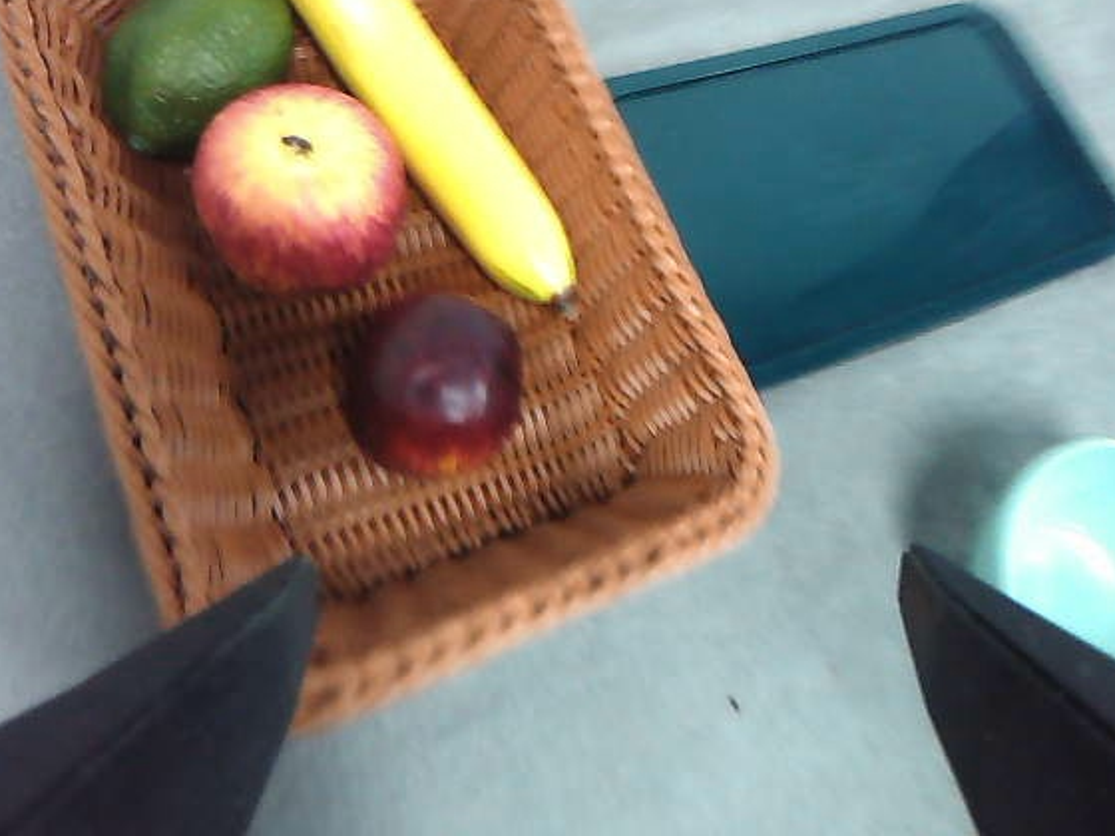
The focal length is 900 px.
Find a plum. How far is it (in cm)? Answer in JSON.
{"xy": [435, 385], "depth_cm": 28.4}
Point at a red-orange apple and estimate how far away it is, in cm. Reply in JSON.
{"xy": [301, 184], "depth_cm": 29.0}
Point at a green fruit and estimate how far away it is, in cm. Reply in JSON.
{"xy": [196, 48], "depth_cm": 31.3}
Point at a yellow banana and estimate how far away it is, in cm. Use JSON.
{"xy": [409, 80], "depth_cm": 33.6}
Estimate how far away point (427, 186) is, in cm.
34.3
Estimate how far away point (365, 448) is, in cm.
31.1
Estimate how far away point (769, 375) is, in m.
0.391
